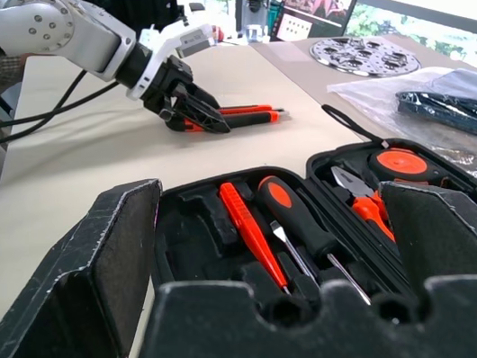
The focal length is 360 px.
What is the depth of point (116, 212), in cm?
7.0
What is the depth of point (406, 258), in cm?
8.9
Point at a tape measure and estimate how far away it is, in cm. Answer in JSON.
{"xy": [392, 164], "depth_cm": 33.8}
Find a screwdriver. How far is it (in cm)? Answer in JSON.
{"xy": [291, 211], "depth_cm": 28.4}
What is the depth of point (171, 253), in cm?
26.0
